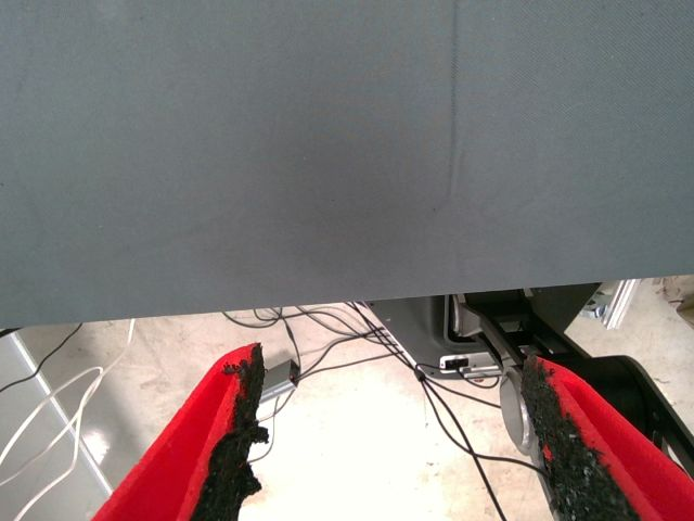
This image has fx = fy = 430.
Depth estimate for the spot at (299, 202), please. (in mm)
258 millimetres
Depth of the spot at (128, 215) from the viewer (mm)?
258 millimetres
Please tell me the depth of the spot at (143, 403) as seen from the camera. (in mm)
1567 millimetres
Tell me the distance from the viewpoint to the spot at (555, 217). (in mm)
270 millimetres
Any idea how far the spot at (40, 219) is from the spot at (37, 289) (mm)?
53 millimetres
